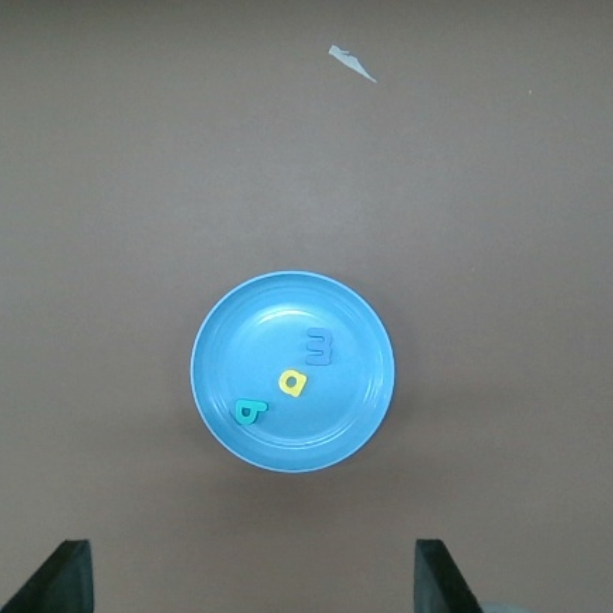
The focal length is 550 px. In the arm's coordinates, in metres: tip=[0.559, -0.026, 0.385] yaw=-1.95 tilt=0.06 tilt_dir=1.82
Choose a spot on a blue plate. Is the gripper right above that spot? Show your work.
Blue plate: pixel (293, 363)
Going straight down, the gripper lands at: (298, 359)
Error right in the picture ≈ -0.006 m
Error up in the picture ≈ -0.004 m
Picture right, in the arm's axes = (cos(yaw), sin(yaw)) = (cos(-1.95), sin(-1.95)) = (-0.370, -0.929)
Picture up, in the arm's axes = (-sin(yaw), cos(yaw)) = (0.929, -0.370)
Move = error right × picture right + error up × picture up = -0.006 × (-0.370, -0.929) + (-0.004) × (0.929, -0.370) = (-0.001, 0.007) m
Goal = tip + move = (0.559, -0.026) + (-0.001, 0.007) = (0.558, -0.019) m
Length of the move = √((-0.001)² + 0.007²) = 0.007 m
Lined up (within 0.02 m)? 0.007 < 0.02, so yes
